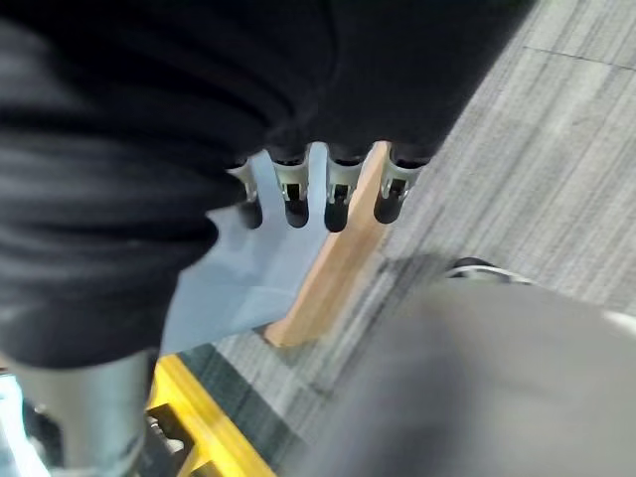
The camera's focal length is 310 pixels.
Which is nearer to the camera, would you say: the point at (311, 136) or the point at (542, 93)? the point at (311, 136)
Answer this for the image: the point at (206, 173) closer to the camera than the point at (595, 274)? yep
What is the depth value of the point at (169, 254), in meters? about 0.066 meters
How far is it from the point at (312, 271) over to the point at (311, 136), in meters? about 0.443 meters
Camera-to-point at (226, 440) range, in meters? about 0.566 meters
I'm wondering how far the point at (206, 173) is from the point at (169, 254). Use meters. about 0.019 meters
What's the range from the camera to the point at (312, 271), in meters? about 0.537 meters
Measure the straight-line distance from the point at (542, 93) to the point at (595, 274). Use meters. about 0.298 meters
